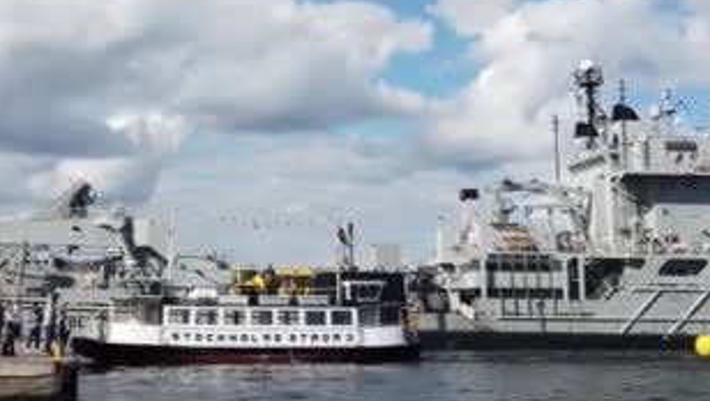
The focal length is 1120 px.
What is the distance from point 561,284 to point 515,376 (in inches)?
785

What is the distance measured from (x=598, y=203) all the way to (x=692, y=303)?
9.46m

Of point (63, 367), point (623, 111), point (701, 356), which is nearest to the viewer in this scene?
point (63, 367)

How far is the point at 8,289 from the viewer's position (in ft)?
217

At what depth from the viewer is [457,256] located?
72.8 m

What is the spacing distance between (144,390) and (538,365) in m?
21.4

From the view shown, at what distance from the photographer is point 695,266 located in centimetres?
6711

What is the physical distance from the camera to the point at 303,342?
57784 millimetres

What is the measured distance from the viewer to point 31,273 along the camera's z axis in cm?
6738

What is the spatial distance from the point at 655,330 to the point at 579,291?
15.6 ft

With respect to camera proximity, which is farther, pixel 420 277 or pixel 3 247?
pixel 420 277

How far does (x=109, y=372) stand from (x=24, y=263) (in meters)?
15.7

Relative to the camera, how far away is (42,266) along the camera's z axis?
2687 inches

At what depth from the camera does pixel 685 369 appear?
52.4 meters

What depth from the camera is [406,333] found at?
60.3m

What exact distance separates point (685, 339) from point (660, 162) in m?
11.1

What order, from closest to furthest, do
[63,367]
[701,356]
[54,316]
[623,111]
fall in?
1. [63,367]
2. [54,316]
3. [701,356]
4. [623,111]

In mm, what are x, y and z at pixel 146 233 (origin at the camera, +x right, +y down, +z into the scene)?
(-12961, 2088, 69391)

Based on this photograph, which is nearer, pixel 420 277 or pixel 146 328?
pixel 146 328

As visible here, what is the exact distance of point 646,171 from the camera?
69.3 metres

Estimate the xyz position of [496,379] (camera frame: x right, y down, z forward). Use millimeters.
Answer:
(5799, 7328, 47119)

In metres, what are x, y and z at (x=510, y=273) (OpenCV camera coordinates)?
(9.14, 4.26, 67.27)
